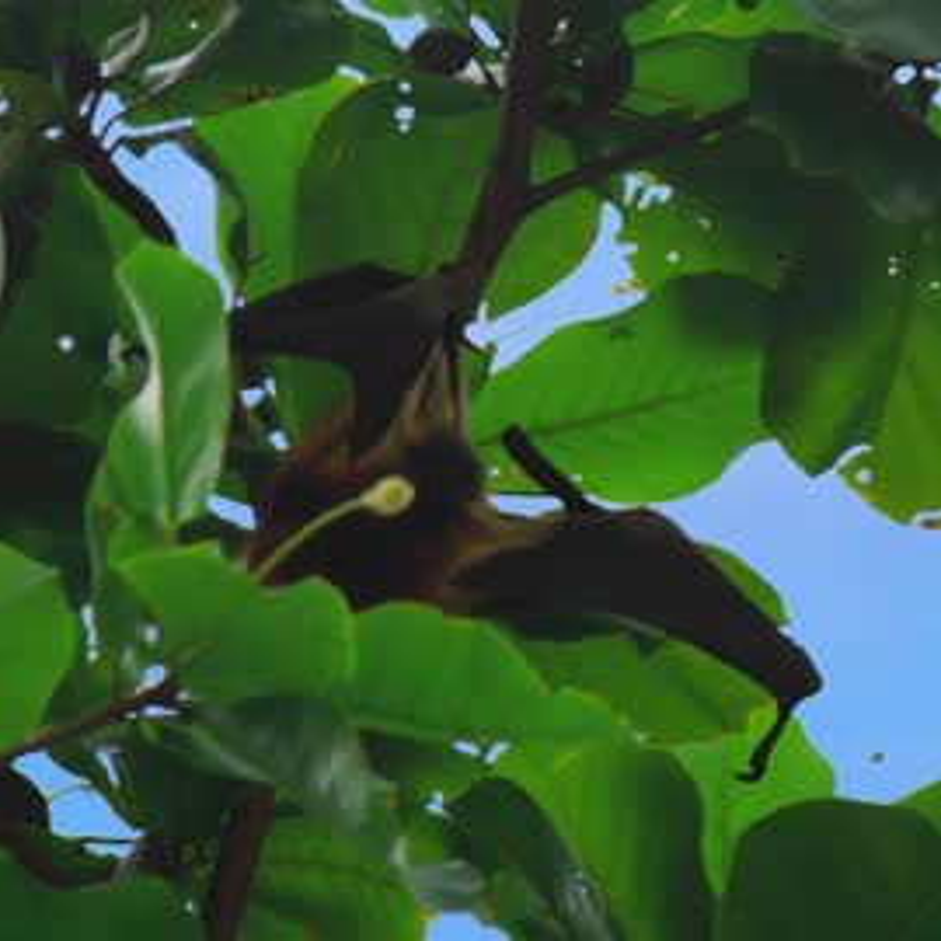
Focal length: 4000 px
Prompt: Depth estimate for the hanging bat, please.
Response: 2.00 m

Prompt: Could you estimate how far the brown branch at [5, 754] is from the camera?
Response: 1.77 m

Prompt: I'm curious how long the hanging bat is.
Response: 0.34 m

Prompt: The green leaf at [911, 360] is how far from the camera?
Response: 2.44 m

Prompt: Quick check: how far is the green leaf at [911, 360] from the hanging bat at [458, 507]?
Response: 0.52 m

